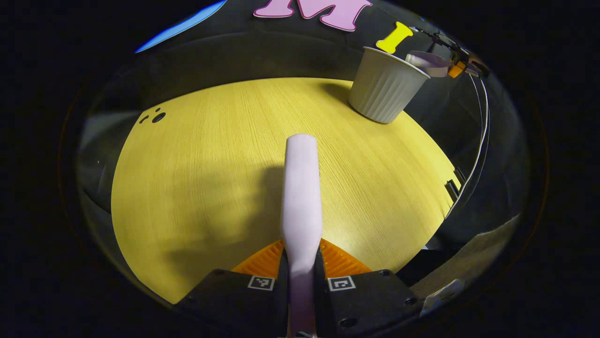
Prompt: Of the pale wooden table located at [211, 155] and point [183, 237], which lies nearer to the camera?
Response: Pretty sure it's point [183, 237].

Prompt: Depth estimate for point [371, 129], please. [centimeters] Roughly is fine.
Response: Roughly 36 centimeters from the viewpoint.

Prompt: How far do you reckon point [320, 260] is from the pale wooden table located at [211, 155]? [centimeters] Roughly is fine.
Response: ~25 centimeters

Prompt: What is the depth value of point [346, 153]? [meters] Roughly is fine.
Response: It's about 0.29 meters away.

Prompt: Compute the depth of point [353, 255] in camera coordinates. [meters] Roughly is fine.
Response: It's about 0.19 meters away.

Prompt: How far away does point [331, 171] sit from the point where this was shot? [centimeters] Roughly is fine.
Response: Looks like 26 centimeters.

